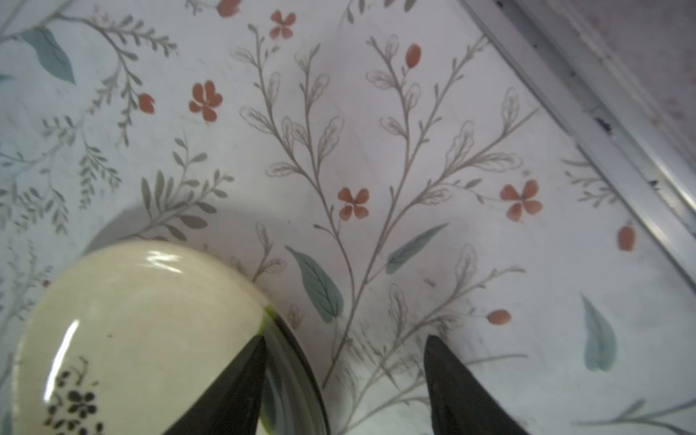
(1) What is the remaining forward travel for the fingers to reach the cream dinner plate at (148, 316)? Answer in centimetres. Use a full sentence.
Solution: Along where the gripper points, the separation between its tips and the cream dinner plate at (148, 316) is 1.7 centimetres.
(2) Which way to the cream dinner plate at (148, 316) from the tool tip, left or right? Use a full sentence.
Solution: To line up with the cream dinner plate at (148, 316), the gripper must shift left.
